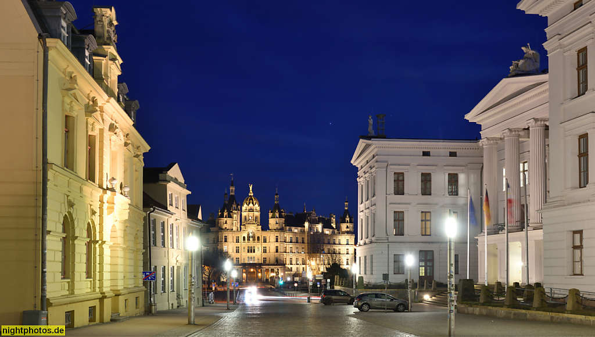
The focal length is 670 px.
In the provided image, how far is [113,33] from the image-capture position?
110 feet

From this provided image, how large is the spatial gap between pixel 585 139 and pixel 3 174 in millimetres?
24388

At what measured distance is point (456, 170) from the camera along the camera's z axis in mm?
69250

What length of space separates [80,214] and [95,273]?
431 cm

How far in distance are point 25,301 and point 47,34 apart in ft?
28.1

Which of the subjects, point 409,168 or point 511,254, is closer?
point 511,254

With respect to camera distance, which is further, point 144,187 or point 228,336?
point 144,187

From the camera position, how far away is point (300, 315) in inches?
1549

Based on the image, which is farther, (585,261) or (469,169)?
(469,169)

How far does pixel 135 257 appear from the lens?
128 ft

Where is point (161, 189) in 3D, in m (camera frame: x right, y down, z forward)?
(-10.10, 1.58, 49.78)

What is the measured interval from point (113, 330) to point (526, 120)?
33936mm

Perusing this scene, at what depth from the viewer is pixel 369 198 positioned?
242ft

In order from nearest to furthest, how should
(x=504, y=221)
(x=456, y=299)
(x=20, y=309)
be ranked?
(x=20, y=309) < (x=456, y=299) < (x=504, y=221)

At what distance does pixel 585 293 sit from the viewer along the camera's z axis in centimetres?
2961

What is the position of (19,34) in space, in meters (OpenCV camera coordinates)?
(-9.10, -4.38, 21.89)

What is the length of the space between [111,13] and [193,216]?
109 feet

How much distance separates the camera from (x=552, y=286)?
3209cm

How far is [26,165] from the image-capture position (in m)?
21.5

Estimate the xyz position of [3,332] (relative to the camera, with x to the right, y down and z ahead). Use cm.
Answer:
(-879, 490, 2002)

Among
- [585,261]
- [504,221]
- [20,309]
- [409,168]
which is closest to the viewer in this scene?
[20,309]

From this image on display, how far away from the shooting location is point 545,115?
45.2m

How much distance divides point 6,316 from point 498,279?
1503 inches
